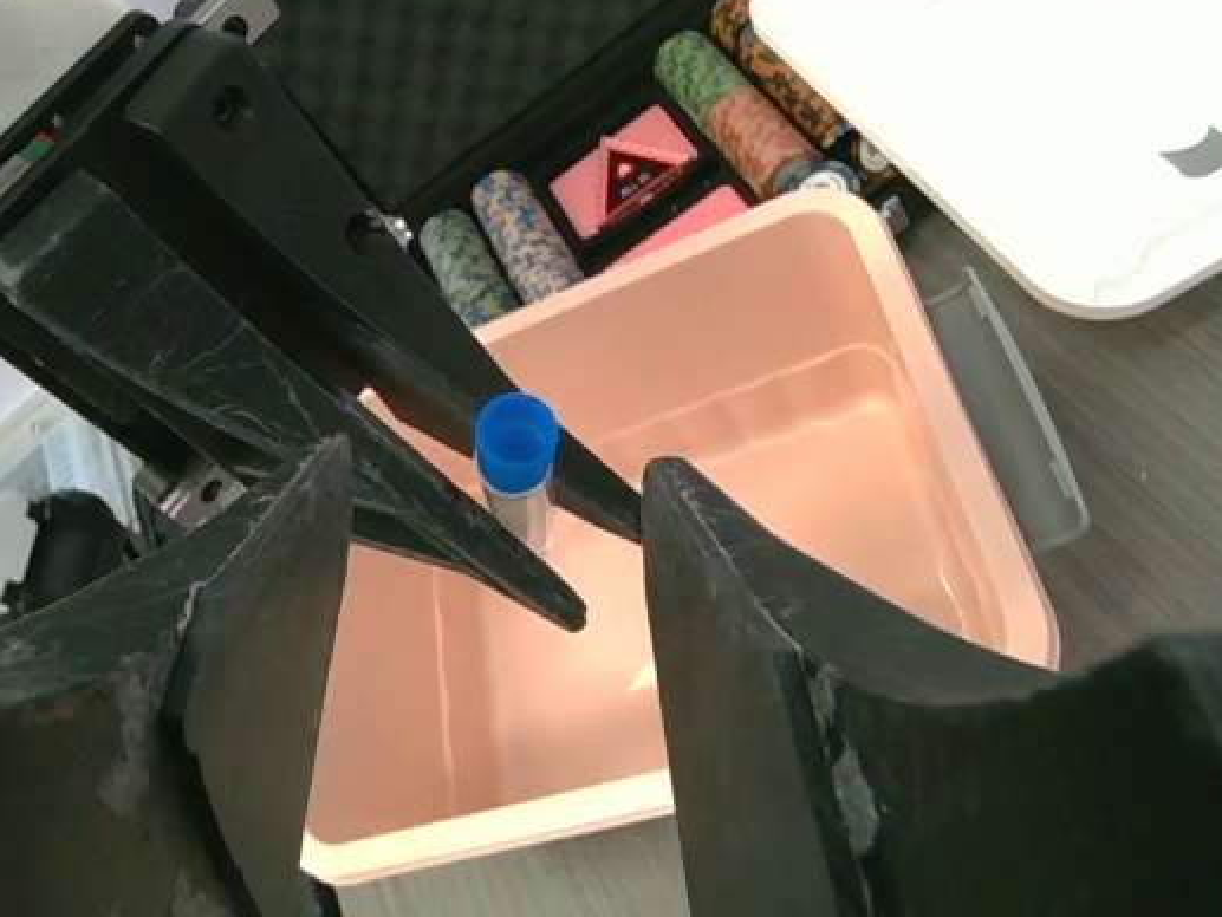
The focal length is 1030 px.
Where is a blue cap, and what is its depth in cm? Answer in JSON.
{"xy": [516, 440], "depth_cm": 15.9}
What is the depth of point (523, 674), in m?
0.532
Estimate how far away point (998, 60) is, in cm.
53.0
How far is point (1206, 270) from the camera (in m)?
0.416
